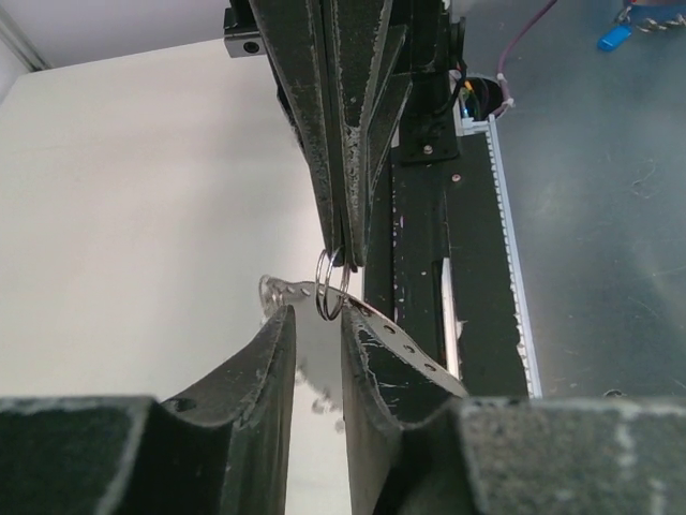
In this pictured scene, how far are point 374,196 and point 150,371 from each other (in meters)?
0.331

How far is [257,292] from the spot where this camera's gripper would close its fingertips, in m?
0.387

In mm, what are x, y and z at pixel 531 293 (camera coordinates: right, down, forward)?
(185, 36, 462)

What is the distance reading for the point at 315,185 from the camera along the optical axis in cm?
13.2

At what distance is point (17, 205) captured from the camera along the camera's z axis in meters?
0.681

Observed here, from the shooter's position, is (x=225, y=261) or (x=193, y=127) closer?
(x=225, y=261)

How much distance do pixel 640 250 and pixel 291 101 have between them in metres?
0.459

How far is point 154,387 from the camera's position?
48.7 cm

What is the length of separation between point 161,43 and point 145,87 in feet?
0.540

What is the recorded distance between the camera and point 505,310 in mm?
456

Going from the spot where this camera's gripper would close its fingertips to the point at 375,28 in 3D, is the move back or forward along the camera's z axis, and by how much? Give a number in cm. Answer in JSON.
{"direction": "back", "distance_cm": 3.3}

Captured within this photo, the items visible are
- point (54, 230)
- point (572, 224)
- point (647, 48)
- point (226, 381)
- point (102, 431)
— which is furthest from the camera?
point (54, 230)

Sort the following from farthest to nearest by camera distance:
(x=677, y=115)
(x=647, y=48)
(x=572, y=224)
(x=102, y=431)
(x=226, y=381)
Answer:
1. (x=647, y=48)
2. (x=677, y=115)
3. (x=572, y=224)
4. (x=226, y=381)
5. (x=102, y=431)

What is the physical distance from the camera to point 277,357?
0.099m

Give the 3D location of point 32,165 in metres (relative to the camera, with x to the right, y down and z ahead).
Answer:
(-0.509, -0.150, 0.726)

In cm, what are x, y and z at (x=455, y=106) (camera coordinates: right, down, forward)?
(14.5, -19.6, 60.8)

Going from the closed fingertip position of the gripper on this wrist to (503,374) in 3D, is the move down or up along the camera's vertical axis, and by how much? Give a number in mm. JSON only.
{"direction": "down", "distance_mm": 89}

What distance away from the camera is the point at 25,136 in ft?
2.533

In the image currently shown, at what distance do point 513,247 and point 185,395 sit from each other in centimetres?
46.3

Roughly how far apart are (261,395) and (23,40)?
111.3 centimetres

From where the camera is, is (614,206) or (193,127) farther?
(193,127)

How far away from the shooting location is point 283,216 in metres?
0.577

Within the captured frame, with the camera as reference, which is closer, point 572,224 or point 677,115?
point 572,224

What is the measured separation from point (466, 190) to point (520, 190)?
58mm

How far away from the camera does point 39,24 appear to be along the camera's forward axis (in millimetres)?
856

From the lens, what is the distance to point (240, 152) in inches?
25.55

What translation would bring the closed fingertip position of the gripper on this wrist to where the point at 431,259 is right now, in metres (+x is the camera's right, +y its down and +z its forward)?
(0.103, -0.016, 0.353)
